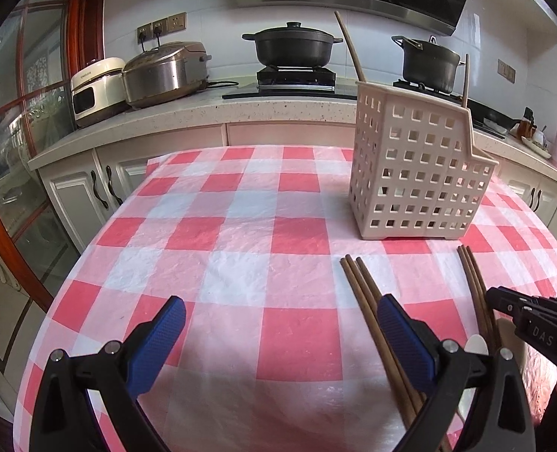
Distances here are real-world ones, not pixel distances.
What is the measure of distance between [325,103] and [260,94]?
15.3 centimetres

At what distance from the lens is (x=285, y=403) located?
0.113m

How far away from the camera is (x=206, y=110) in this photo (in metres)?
0.396

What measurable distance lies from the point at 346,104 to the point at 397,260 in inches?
12.16

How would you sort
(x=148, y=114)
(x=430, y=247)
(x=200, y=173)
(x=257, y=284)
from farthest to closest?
(x=148, y=114) > (x=200, y=173) > (x=430, y=247) > (x=257, y=284)

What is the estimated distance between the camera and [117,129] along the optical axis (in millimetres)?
411

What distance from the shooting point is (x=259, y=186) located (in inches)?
12.55

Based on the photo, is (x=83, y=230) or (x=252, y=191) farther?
(x=83, y=230)

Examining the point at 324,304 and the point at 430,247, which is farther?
the point at 430,247

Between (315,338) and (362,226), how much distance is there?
0.396ft

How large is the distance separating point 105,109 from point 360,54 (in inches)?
39.99

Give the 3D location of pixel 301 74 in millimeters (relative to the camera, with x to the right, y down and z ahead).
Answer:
(59, -412, 537)

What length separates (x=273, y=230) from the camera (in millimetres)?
243

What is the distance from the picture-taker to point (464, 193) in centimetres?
17.9

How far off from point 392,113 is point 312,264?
0.470 ft

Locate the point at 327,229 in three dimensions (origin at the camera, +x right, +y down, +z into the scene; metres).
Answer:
(0.051, 0.004, 0.242)

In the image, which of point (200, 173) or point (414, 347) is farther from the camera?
point (200, 173)

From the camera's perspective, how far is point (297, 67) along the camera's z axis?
54.4cm

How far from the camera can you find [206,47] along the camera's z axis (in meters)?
0.749

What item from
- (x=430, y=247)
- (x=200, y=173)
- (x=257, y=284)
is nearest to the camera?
(x=257, y=284)

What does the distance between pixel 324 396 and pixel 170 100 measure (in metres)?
0.778

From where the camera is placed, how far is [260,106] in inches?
15.35

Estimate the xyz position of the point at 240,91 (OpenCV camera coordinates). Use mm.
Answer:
(-93, -324, 491)
